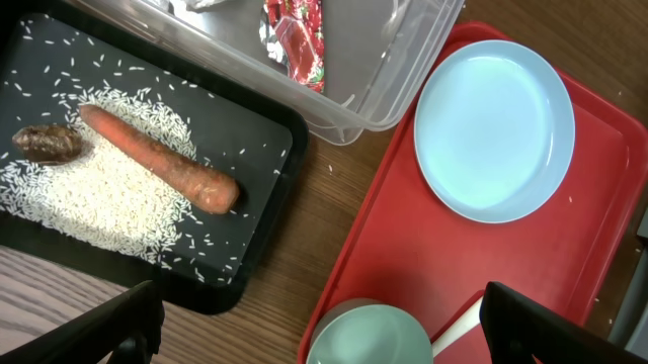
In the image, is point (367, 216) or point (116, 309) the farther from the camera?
point (367, 216)

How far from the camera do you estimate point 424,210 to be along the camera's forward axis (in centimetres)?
34.2

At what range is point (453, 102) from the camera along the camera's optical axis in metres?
0.337

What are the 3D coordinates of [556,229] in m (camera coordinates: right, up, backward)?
(0.265, -0.053, -0.372)

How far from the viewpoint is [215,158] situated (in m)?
0.300

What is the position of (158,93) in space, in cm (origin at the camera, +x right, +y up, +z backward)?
(-14.7, 7.9, -28.9)

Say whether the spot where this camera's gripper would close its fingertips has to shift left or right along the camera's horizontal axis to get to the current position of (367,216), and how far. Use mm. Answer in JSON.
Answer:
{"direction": "right", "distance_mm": 44}

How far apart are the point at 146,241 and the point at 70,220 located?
6.3cm

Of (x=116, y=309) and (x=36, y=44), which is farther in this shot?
(x=36, y=44)

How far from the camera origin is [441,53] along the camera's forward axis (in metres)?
0.334

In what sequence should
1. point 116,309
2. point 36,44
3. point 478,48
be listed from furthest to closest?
point 478,48 > point 36,44 > point 116,309

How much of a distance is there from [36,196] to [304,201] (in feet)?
0.748

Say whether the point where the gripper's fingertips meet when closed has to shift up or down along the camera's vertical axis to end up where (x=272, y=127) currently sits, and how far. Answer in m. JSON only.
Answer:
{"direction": "up", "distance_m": 0.086}

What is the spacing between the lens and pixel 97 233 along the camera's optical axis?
284mm

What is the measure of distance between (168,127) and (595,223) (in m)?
0.476

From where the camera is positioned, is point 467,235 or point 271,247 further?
point 467,235

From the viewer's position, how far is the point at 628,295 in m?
0.397

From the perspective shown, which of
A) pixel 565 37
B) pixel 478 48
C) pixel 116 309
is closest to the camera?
pixel 116 309

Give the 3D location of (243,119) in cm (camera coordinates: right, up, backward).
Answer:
(-7.5, 5.8, -30.3)

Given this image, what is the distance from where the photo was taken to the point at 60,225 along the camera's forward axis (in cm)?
27.8

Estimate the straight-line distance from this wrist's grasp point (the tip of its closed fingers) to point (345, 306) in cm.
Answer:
22.8

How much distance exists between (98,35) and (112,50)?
1.4 cm

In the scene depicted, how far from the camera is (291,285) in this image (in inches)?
12.67

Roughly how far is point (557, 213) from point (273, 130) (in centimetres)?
33.0

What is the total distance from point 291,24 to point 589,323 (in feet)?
1.561

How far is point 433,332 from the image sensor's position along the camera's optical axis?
13.78 inches

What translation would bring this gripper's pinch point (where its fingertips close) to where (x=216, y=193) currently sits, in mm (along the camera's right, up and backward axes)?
(-87, 25, -171)
